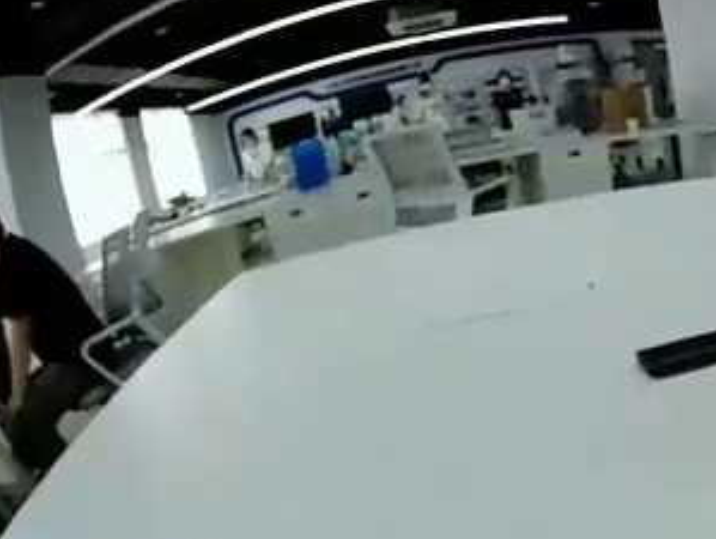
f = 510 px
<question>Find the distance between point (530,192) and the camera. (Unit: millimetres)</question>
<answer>Close to 2545 millimetres.</answer>
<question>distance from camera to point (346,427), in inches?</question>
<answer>I'd say 17.4 inches.</answer>
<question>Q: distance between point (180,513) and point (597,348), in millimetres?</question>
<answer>Roughly 411 millimetres.</answer>
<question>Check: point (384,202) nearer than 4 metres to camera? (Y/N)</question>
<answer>Y</answer>
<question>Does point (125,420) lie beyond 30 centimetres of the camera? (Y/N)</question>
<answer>Y</answer>
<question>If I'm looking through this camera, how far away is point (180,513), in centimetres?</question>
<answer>Approximately 38.2 centimetres.</answer>
